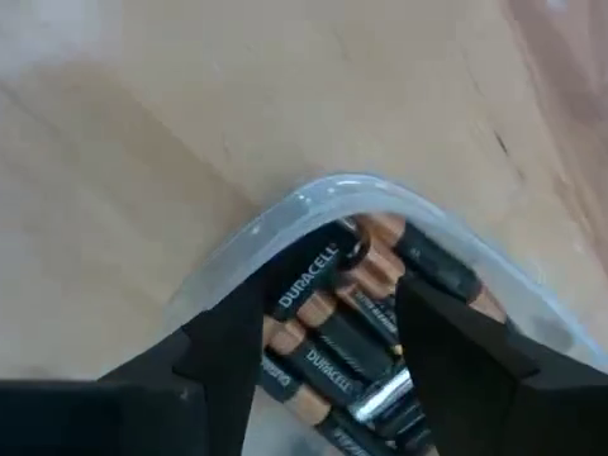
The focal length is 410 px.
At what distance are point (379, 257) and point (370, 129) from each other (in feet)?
0.126

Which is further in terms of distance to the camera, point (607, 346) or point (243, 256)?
point (607, 346)

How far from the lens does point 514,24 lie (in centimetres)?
11.5

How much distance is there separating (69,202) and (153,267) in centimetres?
3.0

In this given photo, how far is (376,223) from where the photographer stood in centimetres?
12.6

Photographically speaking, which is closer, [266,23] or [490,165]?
[266,23]

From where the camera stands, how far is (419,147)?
0.126 meters

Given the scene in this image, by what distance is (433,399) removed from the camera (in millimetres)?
85

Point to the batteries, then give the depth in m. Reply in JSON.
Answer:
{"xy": [323, 322], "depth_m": 0.129}

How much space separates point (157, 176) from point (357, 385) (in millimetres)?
93

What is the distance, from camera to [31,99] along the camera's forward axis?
0.321 ft

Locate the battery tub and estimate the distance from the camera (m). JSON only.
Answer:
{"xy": [431, 209], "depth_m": 0.137}

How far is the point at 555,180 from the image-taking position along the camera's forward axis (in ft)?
0.471

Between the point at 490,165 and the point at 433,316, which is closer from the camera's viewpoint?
the point at 433,316

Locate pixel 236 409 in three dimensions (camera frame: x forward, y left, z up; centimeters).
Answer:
(7.6, 1.3, -3.4)

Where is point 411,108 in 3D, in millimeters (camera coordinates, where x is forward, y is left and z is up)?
(120, -31, 35)

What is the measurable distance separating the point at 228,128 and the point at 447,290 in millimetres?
84

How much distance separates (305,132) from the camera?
0.116 m

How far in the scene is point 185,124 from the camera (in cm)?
10.8
